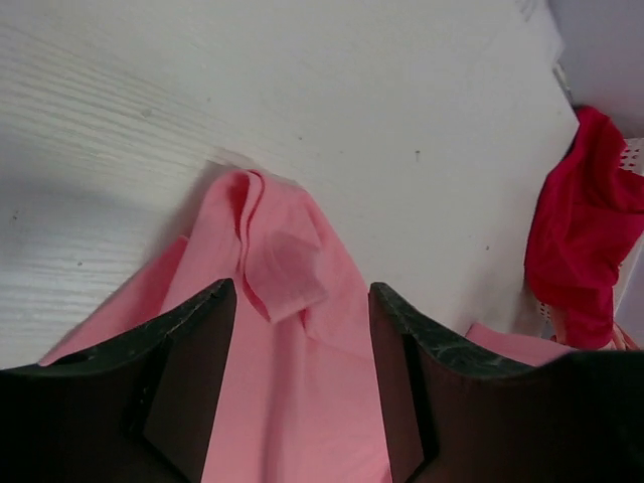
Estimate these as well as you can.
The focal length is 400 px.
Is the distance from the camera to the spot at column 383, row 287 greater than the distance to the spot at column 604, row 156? No
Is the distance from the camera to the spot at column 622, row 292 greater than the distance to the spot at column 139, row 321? Yes
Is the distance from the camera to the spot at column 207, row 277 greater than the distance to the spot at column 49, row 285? Yes
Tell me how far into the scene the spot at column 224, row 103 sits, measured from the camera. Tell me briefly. Somewhere near 8.0 inches.
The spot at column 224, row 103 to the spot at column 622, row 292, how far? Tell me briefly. Roughly 32.7 inches.
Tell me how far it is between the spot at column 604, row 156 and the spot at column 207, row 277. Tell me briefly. Looks like 23.8 inches.
